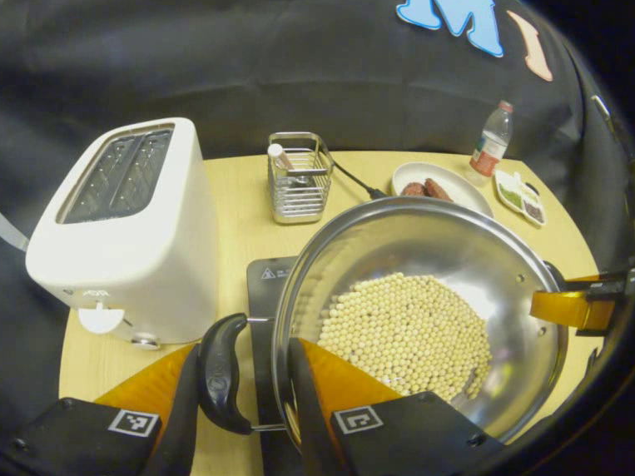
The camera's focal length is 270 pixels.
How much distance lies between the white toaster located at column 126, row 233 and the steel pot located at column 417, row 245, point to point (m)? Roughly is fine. Around 0.25 meters, point to point.
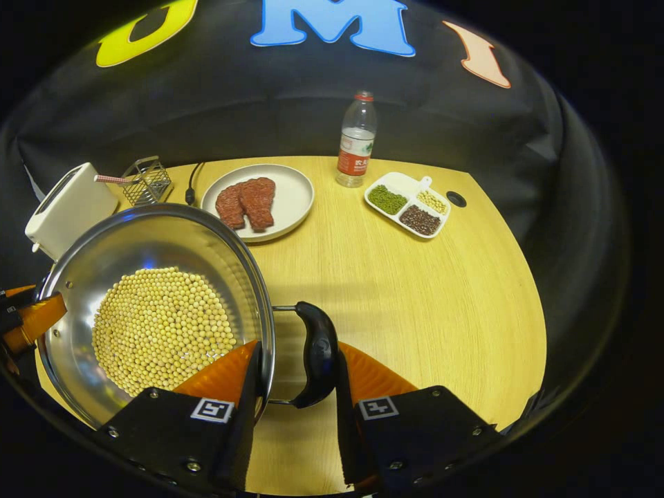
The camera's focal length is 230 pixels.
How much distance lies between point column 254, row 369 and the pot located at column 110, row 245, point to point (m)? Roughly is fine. Around 0.24 meters, point to point.
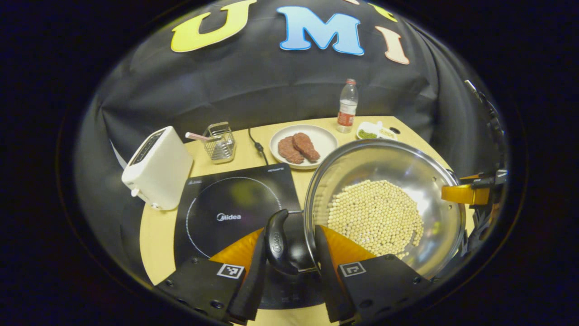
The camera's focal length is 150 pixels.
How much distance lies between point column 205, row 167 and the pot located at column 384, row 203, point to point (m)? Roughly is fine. Around 0.50 meters, point to point.
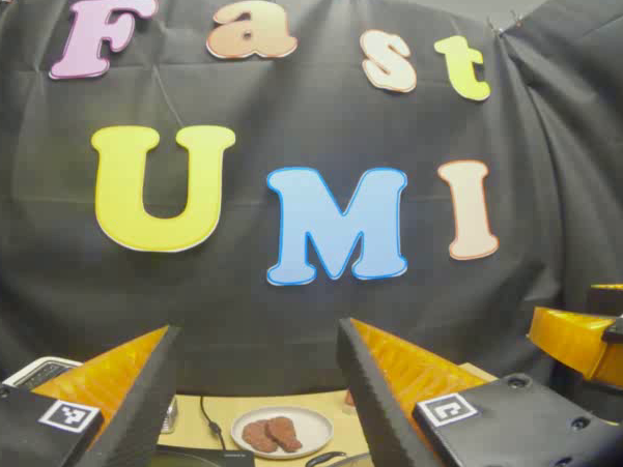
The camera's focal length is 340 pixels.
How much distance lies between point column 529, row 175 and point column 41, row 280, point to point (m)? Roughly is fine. Around 1.50 meters, point to point.
